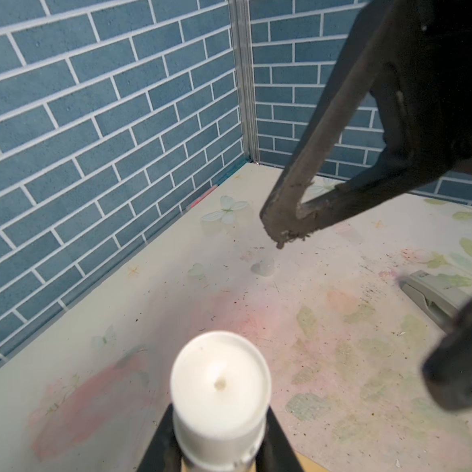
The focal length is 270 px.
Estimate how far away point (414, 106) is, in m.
0.094
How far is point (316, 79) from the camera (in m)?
0.608
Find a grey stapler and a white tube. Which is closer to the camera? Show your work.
Grey stapler: at (440, 299), depth ≈ 35.6 cm
White tube: at (219, 374), depth ≈ 6.5 cm
Compare the depths: 6.5 < 35.6
Answer: white tube
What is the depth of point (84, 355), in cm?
44.0
